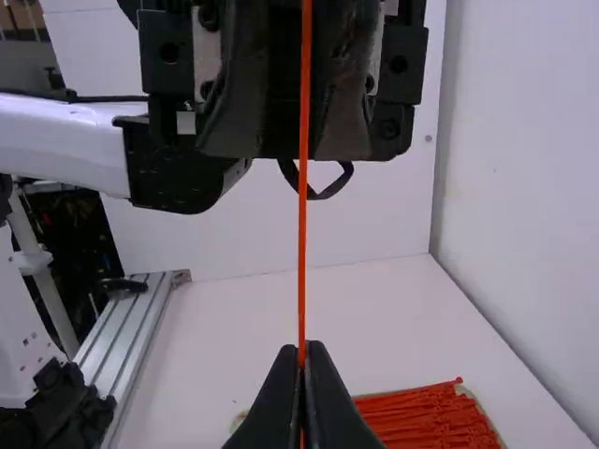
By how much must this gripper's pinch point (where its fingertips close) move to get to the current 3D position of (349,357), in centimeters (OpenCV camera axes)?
(8.7, 19.6, 56.1)

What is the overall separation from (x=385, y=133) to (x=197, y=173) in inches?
4.89

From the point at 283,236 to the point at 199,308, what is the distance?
0.25 meters

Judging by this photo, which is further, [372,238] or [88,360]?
[372,238]

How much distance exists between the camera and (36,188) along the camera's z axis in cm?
156.0

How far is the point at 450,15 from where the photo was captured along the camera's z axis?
73.9cm

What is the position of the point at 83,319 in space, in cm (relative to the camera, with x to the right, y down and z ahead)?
(-93.1, 38.9, 156.2)

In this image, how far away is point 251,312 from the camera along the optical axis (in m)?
0.79

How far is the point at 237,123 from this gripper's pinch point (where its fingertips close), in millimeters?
65

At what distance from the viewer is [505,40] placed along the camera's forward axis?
2.020ft

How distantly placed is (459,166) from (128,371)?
0.77m

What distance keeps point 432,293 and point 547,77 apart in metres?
0.46

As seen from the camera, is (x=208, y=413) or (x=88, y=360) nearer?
(x=208, y=413)

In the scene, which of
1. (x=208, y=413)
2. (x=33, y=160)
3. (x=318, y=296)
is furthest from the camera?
(x=318, y=296)

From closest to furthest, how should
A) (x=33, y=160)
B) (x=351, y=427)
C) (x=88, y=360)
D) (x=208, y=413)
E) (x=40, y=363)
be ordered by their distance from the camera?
(x=351, y=427) < (x=33, y=160) < (x=40, y=363) < (x=208, y=413) < (x=88, y=360)

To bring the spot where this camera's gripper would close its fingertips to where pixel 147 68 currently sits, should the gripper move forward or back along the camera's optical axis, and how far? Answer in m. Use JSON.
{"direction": "forward", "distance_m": 0.038}

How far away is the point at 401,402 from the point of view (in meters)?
0.55

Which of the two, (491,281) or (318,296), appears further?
(318,296)

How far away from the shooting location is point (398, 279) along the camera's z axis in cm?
86.9

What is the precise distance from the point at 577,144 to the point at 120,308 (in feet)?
2.83

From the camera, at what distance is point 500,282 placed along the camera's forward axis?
0.70 m

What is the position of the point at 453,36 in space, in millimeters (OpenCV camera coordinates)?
(317, -400, 755)

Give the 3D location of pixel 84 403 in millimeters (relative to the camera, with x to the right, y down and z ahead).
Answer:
(-308, 249, 518)

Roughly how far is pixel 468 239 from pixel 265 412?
2.720ft

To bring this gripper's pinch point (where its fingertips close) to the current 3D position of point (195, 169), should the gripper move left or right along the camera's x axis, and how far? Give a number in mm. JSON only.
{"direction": "left", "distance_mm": 64}

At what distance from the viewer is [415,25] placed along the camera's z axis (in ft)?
0.45

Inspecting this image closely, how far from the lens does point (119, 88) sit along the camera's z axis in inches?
28.51
